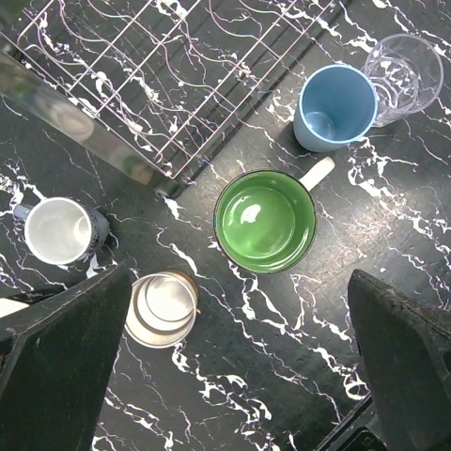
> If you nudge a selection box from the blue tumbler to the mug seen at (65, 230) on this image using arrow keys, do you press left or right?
Left
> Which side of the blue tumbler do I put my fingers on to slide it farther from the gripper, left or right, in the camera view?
Left
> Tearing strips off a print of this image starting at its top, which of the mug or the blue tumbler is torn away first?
The blue tumbler
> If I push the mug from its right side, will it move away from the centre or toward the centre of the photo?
Away from the centre
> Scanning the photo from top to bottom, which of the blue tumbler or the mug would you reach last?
The mug
